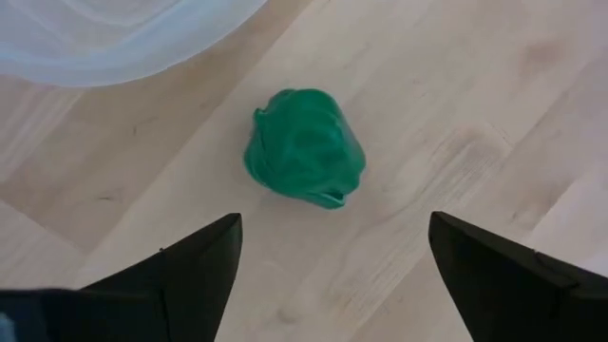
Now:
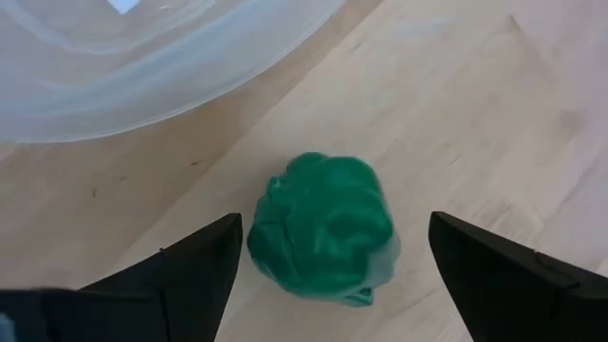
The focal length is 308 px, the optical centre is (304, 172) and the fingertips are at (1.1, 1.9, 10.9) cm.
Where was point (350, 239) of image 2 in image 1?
[311, 148]
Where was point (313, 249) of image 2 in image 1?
[282, 155]
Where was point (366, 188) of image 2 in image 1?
[325, 111]
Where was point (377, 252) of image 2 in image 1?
[338, 160]
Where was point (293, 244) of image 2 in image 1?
[267, 152]
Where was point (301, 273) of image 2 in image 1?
[277, 174]
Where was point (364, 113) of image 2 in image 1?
[341, 56]
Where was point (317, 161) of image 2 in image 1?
[289, 93]
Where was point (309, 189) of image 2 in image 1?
[281, 113]
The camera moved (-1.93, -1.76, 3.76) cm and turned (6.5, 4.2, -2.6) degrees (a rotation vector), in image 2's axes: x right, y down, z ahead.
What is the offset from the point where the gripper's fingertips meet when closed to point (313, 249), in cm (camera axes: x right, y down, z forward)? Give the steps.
Same point in image 1: (282, 155)
Lens distortion: small
With the camera's turn undone = (282, 155) rotated by (-6.5, -4.2, 2.6) degrees = (259, 188)
Parallax in y = 188 - 249 = -61 px
Pixels from centre = 188 - 172 = 16 px
Depth = (focal length · move down - pixels from centre · move ahead) / parallax = (308 · (-1.76) - 16 · 3.76) / (-61) = (-542.08 - 60.16) / (-61) = -602.24 / (-61) = 9.9 cm
Right of the camera = (x - centre x) · depth / focal length = (313 - 304) · 9.9 / 308 = 0.3 cm
Down from the camera = (y - centre y) · depth / focal length = (249 - 172) · 9.9 / 308 = 2.5 cm
From the fingertips = (right, down, depth) - fingertips = (0.3, 2.5, 9.9) - (1.1, 1.9, 10.9) = (-0.8, 0.6, -1.0) cm
Would closing now pinch that exact spot? yes
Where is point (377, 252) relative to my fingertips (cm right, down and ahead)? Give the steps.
Same point in image 1: (338, 160)
Lens distortion: small
With the camera's turn undone = (338, 160) rotated by (-6.5, -4.2, 2.6) degrees = (315, 196)
Parallax in x = 315 - 377 = -62 px
Pixels from centre = 315 - 304 = 11 px
Depth = (focal length · move right - pixels from centre · move ahead) / parallax = (308 · (-1.93) - 11 · 3.76) / (-62) = (-594.44 - 41.36) / (-62) = -635.8 / (-62) = 10.3 cm
Right of the camera = (x - centre x) · depth / focal length = (377 - 304) · 10.3 / 308 = 2.4 cm
Down from the camera = (y - centre y) · depth / focal length = (252 - 172) · 10.3 / 308 = 2.7 cm
From the fingertips = (right, down, depth) - fingertips = (2.4, 2.7, 10.3) - (1.1, 1.9, 10.9) = (1.3, 0.8, -0.6) cm
Would closing now pinch that exact spot? yes
